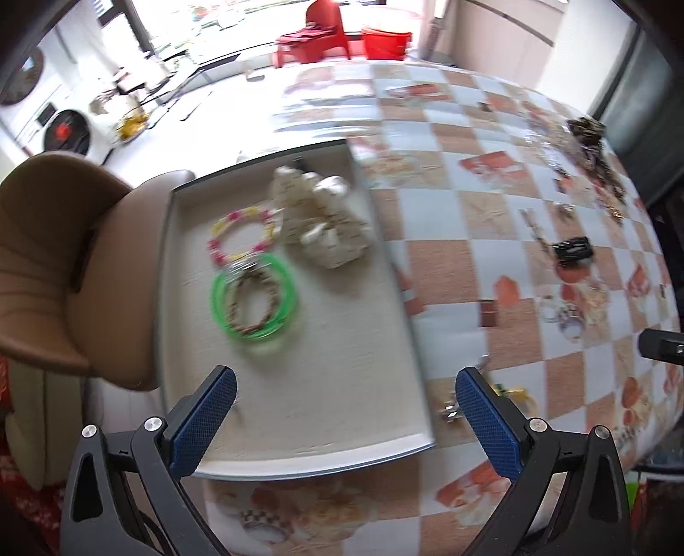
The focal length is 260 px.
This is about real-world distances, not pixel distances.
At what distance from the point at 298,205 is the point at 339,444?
0.666ft

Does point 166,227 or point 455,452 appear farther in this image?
point 166,227

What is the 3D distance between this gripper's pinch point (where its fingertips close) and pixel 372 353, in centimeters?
8.2

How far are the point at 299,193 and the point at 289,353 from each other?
0.442 feet

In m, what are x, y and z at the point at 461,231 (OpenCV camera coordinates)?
(0.117, -0.061, 0.242)

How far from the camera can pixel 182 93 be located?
4.560 feet

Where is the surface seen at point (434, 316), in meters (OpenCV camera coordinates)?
(0.078, 0.021, 0.218)

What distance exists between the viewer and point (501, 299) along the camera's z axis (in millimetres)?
218

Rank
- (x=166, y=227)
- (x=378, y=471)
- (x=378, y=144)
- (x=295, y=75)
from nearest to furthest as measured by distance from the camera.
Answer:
1. (x=378, y=471)
2. (x=166, y=227)
3. (x=378, y=144)
4. (x=295, y=75)

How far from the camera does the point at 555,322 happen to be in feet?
0.677

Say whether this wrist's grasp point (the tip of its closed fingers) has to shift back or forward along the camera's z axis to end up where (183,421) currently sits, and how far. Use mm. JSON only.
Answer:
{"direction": "back", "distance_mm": 65}

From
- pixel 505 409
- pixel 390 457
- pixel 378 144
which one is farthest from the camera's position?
pixel 378 144

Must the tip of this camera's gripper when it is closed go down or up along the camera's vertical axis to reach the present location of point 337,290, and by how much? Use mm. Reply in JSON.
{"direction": "up", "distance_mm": 37}

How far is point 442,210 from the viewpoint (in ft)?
0.823

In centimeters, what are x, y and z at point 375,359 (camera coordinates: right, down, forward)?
(2.4, 5.4, 20.7)

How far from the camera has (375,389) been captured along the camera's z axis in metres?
0.199

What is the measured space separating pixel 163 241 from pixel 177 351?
114 millimetres

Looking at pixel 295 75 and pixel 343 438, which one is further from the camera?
pixel 295 75

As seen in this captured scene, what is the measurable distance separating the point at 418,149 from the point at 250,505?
42.1cm

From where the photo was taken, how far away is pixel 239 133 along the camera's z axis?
3.672 ft

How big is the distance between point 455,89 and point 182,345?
0.535 m

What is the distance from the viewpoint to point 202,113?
124.1 cm

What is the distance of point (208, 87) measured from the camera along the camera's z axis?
1.359 meters

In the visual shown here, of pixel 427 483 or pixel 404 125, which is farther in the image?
pixel 404 125

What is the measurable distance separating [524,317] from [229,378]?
0.816 ft

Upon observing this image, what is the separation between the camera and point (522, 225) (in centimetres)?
24.2

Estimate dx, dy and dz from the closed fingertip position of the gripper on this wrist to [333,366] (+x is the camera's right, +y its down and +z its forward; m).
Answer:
(-0.009, 0.025, 0.076)
